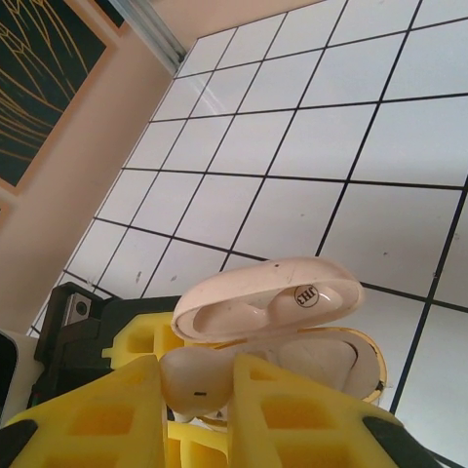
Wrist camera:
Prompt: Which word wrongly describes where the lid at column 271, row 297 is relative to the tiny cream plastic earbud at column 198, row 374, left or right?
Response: left

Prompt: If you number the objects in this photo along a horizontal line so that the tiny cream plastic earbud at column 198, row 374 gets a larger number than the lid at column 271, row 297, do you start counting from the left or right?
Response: right

